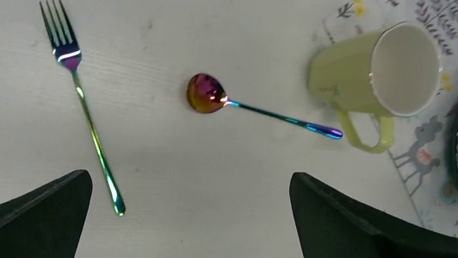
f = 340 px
From the end effector fingertips to the iridescent spoon it is 19 cm.
Straight-line range from the fingertips to the fork: 22 cm.
